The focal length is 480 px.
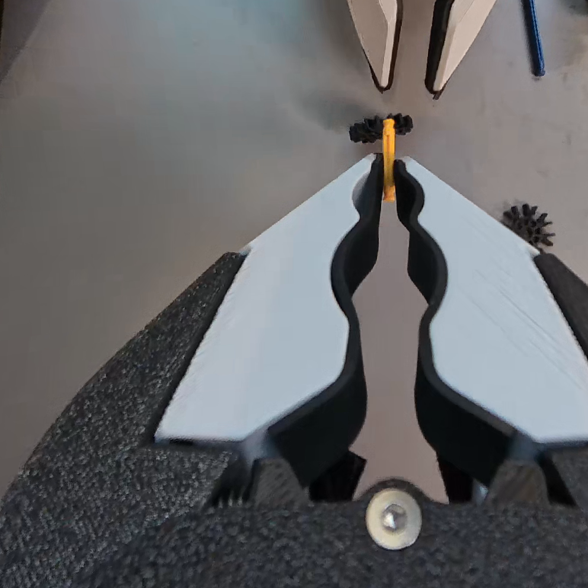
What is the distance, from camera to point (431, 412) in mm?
75

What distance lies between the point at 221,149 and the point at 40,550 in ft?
0.460

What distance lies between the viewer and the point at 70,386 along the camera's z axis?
0.188 m

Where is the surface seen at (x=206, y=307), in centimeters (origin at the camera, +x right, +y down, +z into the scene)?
(-1.4, 0.1, 9.0)

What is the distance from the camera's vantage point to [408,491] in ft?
0.195

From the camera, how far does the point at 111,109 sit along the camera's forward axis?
18.1 cm

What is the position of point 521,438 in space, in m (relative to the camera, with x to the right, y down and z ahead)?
(0.031, 0.019, 0.063)

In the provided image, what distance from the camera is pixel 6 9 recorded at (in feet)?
0.596

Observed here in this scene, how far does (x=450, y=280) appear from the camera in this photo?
0.284ft

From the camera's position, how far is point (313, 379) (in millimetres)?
75

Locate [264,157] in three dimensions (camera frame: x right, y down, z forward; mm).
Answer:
(-10, -52, 178)

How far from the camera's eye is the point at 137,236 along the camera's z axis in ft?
0.602

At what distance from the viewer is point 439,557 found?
5.2cm
